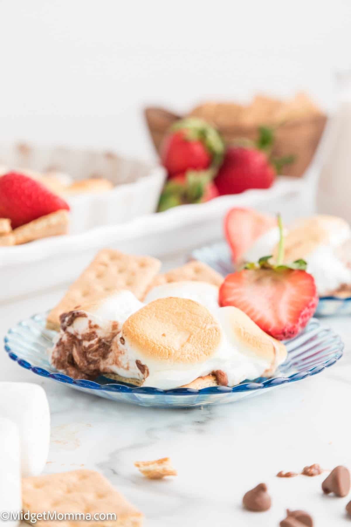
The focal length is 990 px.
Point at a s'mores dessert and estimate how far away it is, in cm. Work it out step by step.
Position in the image: (165, 340)
Edges: (57, 335), (285, 346)
Span in pixels = sqrt((285 - 57)**2 + (346 - 335)**2) = 228 px
Physical span ~ 9.1 cm
Depth = focal length * physical span / span in pixels = 990 * 9.1 / 228 = 39.5 cm
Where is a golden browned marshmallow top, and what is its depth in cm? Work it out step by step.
Position in the image: (173, 331)
Edges: (123, 326), (221, 334)
Span in pixels = sqrt((221 - 123)**2 + (334 - 326)**2) = 98 px
Physical span ~ 3.8 cm
Depth = focal length * physical span / span in pixels = 990 * 3.8 / 98 = 38.4 cm
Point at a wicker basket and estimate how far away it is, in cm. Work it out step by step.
Position in the image: (285, 140)
Edges: (146, 121), (318, 142)
Span in pixels = sqrt((318 - 146)**2 + (142 - 121)**2) = 173 px
Physical span ~ 13.8 cm
Depth = focal length * physical span / span in pixels = 990 * 13.8 / 173 = 79.0 cm
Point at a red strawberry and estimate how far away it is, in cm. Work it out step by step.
Position in the image: (272, 294)
Edges: (224, 281), (316, 308)
Span in pixels = sqrt((316 - 224)**2 + (308 - 281)**2) = 96 px
Physical span ~ 4.3 cm
Depth = focal length * physical span / span in pixels = 990 * 4.3 / 96 = 44.3 cm
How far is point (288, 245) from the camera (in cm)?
52.5
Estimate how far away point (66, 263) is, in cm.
55.6
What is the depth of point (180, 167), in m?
0.75
